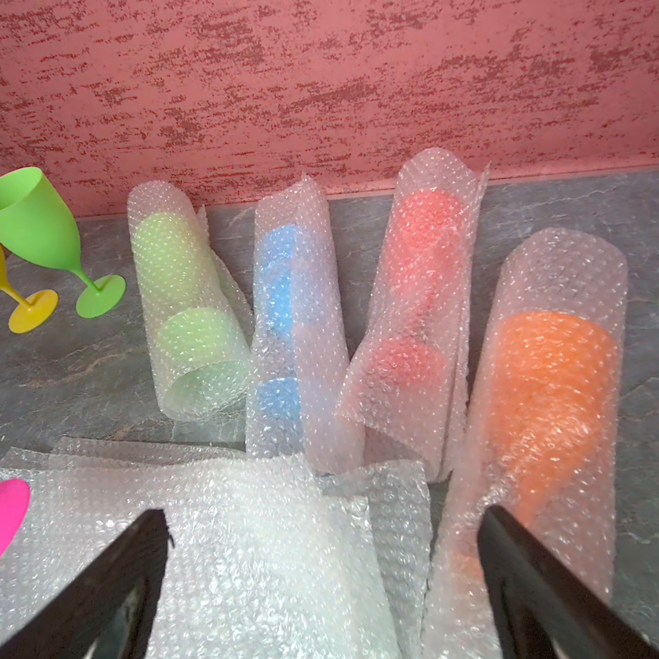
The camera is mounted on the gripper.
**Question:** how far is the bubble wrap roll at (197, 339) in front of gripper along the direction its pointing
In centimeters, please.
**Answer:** approx. 23.7 cm

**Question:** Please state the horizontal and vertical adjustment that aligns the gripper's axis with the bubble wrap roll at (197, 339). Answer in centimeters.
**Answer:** left by 11.3 cm and down by 7.7 cm

